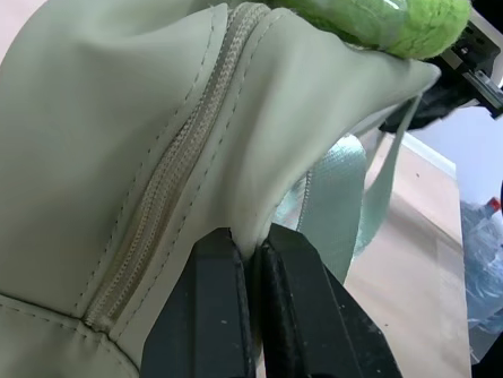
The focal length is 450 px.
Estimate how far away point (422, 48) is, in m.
0.130
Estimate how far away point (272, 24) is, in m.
0.107
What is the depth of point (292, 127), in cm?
10.1
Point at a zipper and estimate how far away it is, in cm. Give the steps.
Position in the image: (171, 175)
Opposite edges: (97, 329), (252, 4)
Apparent size = sqrt((252 - 97)^2 + (329 - 4)^2) = 360 px
Real size ≈ 9.2 cm
Depth = focal length * real size / apparent size = 450 * 9.2 / 360 = 11.5 cm
